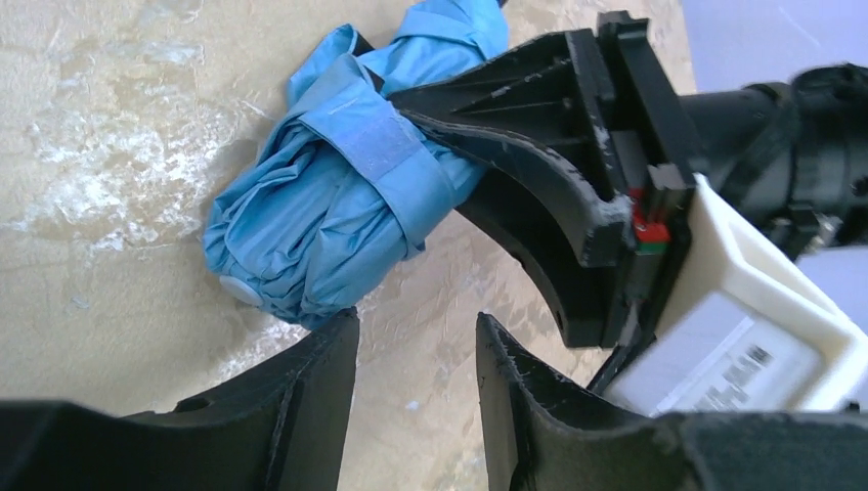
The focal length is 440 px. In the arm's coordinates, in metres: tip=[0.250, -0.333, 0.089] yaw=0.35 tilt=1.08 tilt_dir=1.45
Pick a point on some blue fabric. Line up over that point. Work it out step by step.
Blue fabric: pixel (351, 188)
Spot straight below the gripper: (417, 321)
Gap right in the picture ≈ -0.021 m
Gap up in the picture ≈ 0.044 m
Picture right, in the arm's axes = (cos(yaw), sin(yaw)) = (cos(0.35), sin(0.35)) = (0.939, 0.343)
Picture up, in the arm's axes = (-sin(yaw), cos(yaw)) = (-0.343, 0.939)
Move = gap right × picture right + gap up × picture up = -0.021 × (0.939, 0.343) + 0.044 × (-0.343, 0.939) = (-0.035, 0.034) m
Target = tip + move = (0.250, -0.333) + (-0.035, 0.034) = (0.215, -0.299) m
Length of the move = √((-0.035)² + 0.034²) = 0.049 m
Lined up to begin with (within 0.02 m)? 0.049 ≥ 0.02, so no
